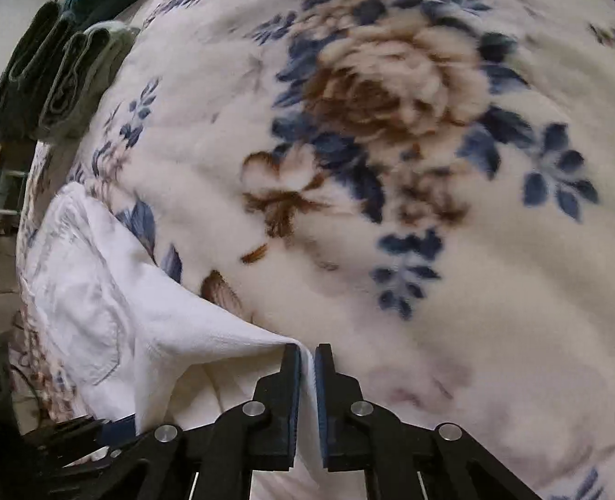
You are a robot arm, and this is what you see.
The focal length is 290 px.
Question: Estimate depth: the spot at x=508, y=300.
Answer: About 0.064 m

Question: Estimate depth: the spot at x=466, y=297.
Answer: About 0.069 m

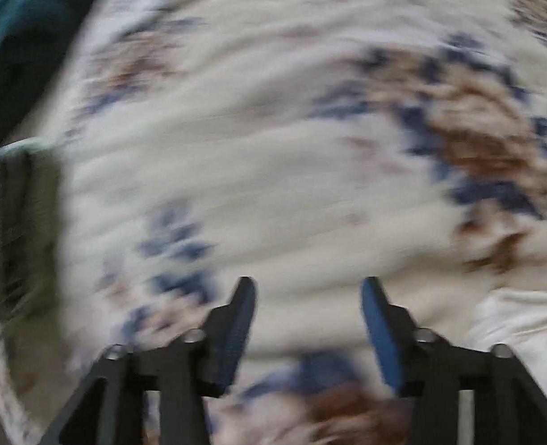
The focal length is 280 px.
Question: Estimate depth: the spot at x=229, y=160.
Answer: About 0.185 m

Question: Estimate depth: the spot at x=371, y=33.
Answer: About 0.182 m

